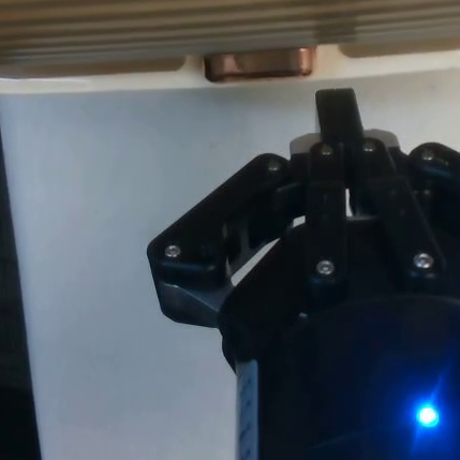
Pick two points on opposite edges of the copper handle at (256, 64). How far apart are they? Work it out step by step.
Actual size: about 4.4 cm
Edge pixels: (204, 68), (313, 61)
Size in the image = sqrt((313 - 204)^2 + (68 - 61)^2) = 109 px
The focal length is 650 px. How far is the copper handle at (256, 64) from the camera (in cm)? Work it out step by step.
Depth = focal length * actual size / size in the image = 650 * 4.4 / 109 = 26.2 cm
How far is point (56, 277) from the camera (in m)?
0.48
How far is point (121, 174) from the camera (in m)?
0.44
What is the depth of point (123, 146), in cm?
43.2
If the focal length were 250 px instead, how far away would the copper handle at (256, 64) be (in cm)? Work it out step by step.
Depth = focal length * actual size / size in the image = 250 * 4.4 / 109 = 10.1 cm
